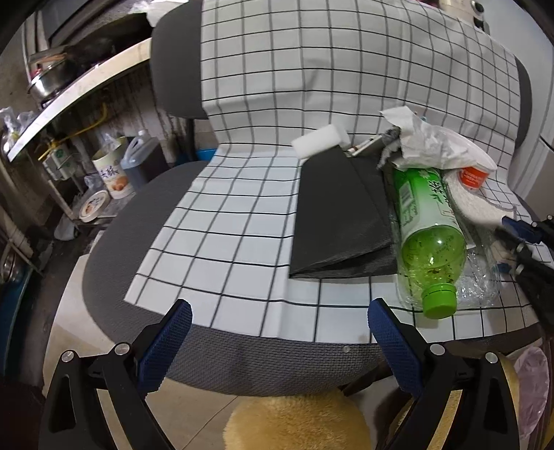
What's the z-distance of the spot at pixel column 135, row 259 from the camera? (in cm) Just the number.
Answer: 24.0
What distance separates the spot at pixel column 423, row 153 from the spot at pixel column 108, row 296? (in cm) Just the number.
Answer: 38.8
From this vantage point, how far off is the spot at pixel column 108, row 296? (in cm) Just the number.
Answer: 20.4
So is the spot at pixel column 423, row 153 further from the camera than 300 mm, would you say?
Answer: No.
